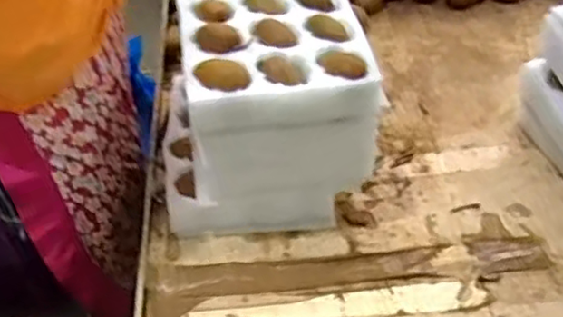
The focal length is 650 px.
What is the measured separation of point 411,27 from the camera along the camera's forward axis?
1.165 meters

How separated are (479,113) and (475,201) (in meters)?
0.176

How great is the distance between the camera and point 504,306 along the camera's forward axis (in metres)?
0.742

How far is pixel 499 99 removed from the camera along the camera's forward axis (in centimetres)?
99.2

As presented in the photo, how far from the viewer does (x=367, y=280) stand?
0.777m

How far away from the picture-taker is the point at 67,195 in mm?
866

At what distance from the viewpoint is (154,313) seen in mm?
759

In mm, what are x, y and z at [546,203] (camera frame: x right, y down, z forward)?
(337, 59, 840)

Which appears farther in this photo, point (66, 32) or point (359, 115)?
point (359, 115)

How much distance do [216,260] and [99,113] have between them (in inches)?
9.86

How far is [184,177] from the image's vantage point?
2.888 ft

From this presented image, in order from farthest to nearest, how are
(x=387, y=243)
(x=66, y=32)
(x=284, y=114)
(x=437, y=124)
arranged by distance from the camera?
(x=437, y=124)
(x=387, y=243)
(x=284, y=114)
(x=66, y=32)

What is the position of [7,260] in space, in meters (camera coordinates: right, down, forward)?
(-0.651, 0.242, 1.505)

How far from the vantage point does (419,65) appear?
3.553ft

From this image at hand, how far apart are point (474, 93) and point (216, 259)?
48.3 cm

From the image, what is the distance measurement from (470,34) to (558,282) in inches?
20.31

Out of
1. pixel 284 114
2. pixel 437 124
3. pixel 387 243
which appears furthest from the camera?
pixel 437 124

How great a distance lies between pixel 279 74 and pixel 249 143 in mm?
84

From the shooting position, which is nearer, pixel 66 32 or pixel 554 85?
pixel 66 32

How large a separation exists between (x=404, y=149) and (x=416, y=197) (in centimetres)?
9.6

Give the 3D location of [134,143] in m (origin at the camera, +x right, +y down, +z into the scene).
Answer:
(-0.214, -0.021, 0.945)

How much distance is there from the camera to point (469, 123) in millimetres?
968

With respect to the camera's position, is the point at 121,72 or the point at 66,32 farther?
the point at 121,72
